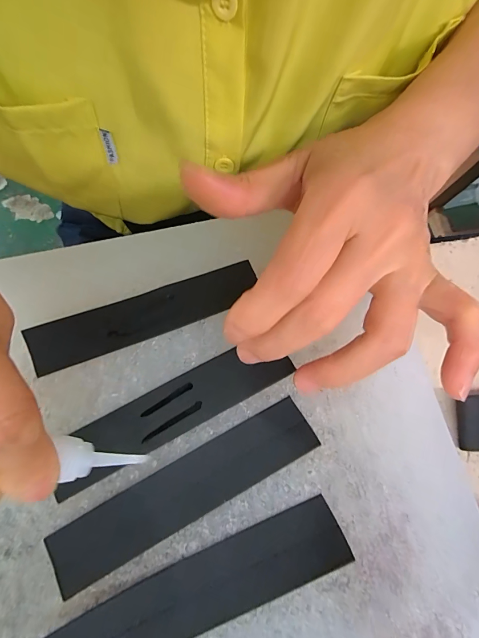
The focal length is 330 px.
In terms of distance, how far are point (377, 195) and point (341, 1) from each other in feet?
0.378

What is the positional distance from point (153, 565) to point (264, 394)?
0.088 metres

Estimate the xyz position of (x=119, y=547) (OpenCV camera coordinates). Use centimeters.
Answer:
(-5.3, 10.1, 14.7)

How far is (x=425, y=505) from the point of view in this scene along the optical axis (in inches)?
5.79

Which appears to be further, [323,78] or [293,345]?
[323,78]

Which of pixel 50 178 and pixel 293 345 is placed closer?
pixel 293 345

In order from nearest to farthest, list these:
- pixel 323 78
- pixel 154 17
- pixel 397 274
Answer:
pixel 397 274
pixel 154 17
pixel 323 78

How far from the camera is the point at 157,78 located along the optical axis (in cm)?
17.4

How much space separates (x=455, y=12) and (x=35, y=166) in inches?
10.68

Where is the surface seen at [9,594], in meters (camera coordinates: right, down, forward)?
(-0.099, 0.119, 0.145)

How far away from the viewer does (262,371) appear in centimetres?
16.9

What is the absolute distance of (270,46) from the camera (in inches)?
6.53

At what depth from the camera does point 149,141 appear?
0.203 m

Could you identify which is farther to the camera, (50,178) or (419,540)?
(50,178)

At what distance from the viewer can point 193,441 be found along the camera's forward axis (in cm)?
16.1

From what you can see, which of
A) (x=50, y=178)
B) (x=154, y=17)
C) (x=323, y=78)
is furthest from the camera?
(x=50, y=178)

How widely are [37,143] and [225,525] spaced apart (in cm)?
22.9

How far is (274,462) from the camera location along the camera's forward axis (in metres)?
0.154

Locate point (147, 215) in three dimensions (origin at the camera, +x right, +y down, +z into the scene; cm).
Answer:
(-7.0, -7.9, 25.6)

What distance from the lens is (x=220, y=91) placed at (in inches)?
7.17

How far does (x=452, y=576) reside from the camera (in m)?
0.138

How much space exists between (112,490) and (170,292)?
10.2 centimetres

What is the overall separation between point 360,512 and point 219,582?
0.067 m
